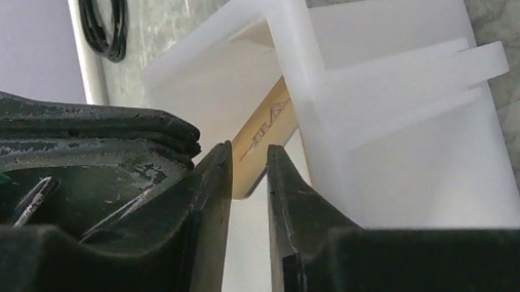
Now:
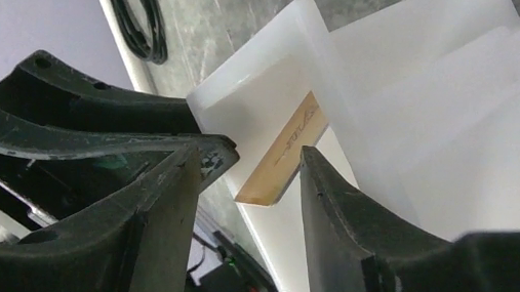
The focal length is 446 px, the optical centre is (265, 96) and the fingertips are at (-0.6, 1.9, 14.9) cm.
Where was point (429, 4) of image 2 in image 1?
[398, 7]
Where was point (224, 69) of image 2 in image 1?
[189, 42]
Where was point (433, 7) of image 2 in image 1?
[401, 11]
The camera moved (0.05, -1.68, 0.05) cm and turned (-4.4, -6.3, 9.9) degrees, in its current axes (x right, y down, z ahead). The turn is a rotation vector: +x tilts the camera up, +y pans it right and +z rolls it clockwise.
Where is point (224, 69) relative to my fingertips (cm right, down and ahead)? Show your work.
In image 1: (189, 42)
Lens distortion: small
Without the rotation = (189, 42) rotated by (4.4, 6.3, -9.9) degrees = (227, 18)
Disparity in y = 18 - 69 = -51 px
Pixels from centre = 18 - 96 = -78 px
Depth = (focal length * move down - pixels from centre * move ahead) / disparity = (446 * (-1.68) - (-78) * 0.05) / (-51) = (-749.28 - (-3.9)) / (-51) = -745.38 / (-51) = 14.6 cm
Right of the camera = (x - centre x) * depth / focal length = (224 - 265) * 14.6 / 446 = -1.3 cm
Down from the camera = (y - centre y) * depth / focal length = (69 - 96) * 14.6 / 446 = -0.9 cm
From the fingertips = (right, down, depth) - fingertips = (-1.3, -0.9, 14.6) - (-0.6, 1.9, 14.9) = (-0.7, -2.8, -0.3) cm
Between the fingers? no
